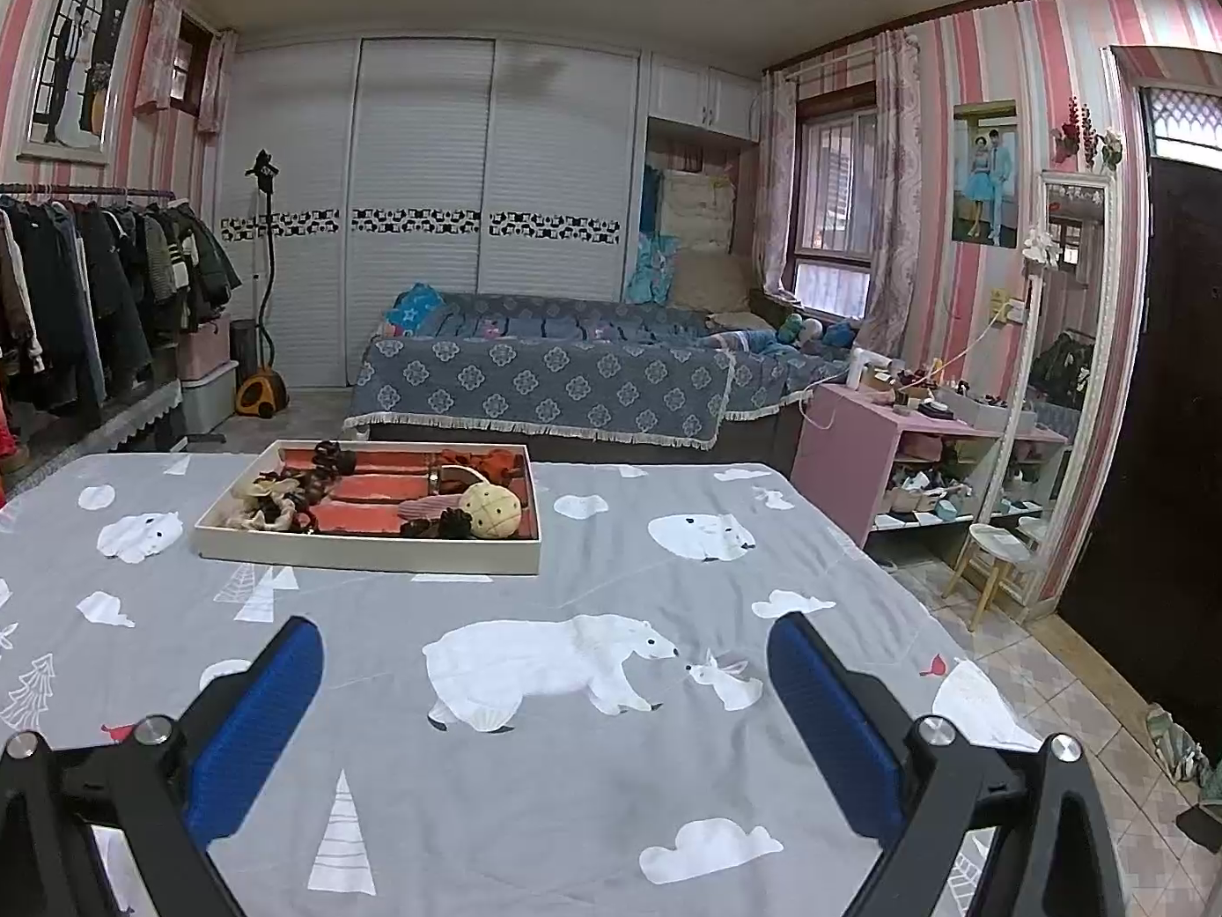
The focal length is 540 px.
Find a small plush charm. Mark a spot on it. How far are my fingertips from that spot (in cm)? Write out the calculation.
Where the fingertips would meet: at (546, 607), depth ≈ 12.9 cm
Small plush charm: at (494, 509), depth ≈ 50.8 cm
Ahead = object depth - fingertip depth = 50.8 - 12.9 = 37.9 cm
Right of the fingertips ≈ -4.6 cm
Down from the fingertips ≈ 1.3 cm
Straight-line distance = √(ahead² + right² + down²) = √(37.9² + (-4.6)² + 1.3²) = 38.2 cm
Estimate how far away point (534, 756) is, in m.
0.287
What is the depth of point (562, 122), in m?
3.195
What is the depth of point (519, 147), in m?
3.234
